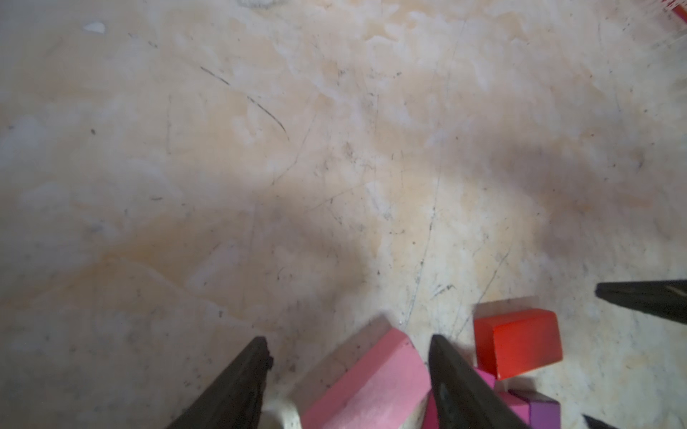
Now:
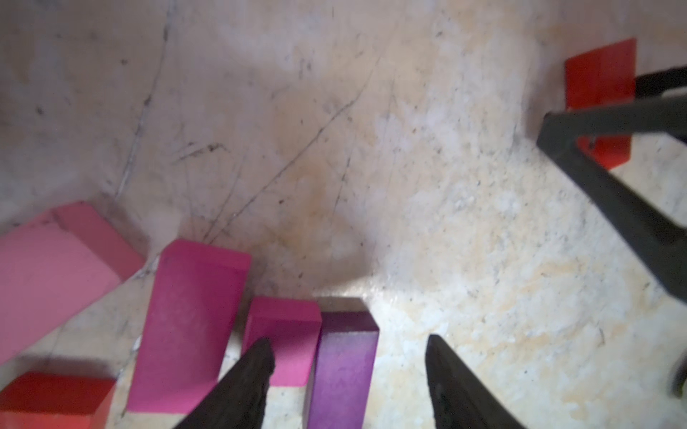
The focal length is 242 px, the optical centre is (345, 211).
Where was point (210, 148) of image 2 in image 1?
[448, 287]
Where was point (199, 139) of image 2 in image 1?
[443, 282]
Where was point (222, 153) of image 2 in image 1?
[453, 290]
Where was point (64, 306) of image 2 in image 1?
[408, 406]
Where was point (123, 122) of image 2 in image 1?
[411, 276]
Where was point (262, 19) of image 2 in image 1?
[467, 215]
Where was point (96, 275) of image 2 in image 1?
[423, 381]
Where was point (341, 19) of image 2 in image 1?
[497, 211]
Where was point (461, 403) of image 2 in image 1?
on the gripper
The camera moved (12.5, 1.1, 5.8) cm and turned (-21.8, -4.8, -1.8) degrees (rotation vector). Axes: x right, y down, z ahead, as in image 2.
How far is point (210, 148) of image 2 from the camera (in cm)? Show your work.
Same point in image 1: (448, 287)
Lens distortion: small
With the camera's turn undone = (448, 287) rotated by (21.8, 4.8, 1.8) degrees = (466, 197)
Shift in x = 466 − 210 = 256 px
Pixels from centre = 466 − 345 = 121 px
Depth = (focal length × move right − pixels from centre × move ahead) ÷ shift = (242 × 12.5 − 121 × 5.8) ÷ 256 = (3025 − 701.8) ÷ 256 = 2323.2 ÷ 256 = 9.1 cm
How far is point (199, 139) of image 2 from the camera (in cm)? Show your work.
Same point in image 1: (443, 282)
Lens distortion: small
With the camera's turn undone = (443, 282) rotated by (21.8, 4.8, 1.8) degrees = (462, 192)
Shift in x = 462 − 199 = 263 px
Pixels from centre = 462 − 345 = 117 px
Depth = (focal length × move right − pixels from centre × move ahead) ÷ shift = (242 × 12.5 − 117 × 5.8) ÷ 263 = (3025 − 678.6) ÷ 263 = 2346.4 ÷ 263 = 8.9 cm
